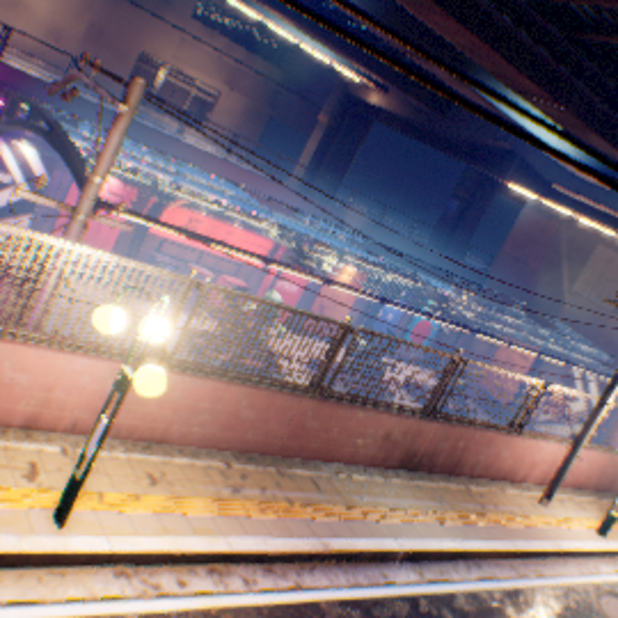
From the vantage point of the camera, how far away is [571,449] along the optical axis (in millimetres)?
13755

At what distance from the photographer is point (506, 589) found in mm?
10555

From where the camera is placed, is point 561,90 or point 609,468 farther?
point 561,90

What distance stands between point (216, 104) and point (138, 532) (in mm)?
50418

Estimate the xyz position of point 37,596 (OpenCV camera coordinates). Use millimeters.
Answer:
(-2289, 2486, 6666)

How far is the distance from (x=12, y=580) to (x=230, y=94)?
51522 mm

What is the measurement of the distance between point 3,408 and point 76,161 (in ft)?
39.7

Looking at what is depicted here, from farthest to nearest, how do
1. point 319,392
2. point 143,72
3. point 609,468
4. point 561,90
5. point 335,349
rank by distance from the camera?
point 143,72
point 561,90
point 609,468
point 319,392
point 335,349

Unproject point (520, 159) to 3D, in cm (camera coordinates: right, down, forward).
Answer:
(1064, -743, 3530)

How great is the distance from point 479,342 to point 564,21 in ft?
99.8

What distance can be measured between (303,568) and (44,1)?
1830 inches

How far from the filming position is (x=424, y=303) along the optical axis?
44.3 m

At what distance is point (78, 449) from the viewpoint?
8702mm

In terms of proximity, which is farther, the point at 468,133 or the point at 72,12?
the point at 72,12

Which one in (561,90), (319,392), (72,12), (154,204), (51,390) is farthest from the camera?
(72,12)

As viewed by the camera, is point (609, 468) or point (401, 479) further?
point (609, 468)

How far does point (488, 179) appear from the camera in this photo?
180 ft

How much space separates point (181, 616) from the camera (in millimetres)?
7182

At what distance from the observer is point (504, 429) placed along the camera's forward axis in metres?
13.3

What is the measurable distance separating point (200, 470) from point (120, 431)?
1097 mm

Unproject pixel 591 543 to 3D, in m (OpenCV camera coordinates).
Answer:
(5.37, 4.43, 13.24)

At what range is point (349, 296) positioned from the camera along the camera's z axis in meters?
41.1

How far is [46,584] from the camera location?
683 centimetres
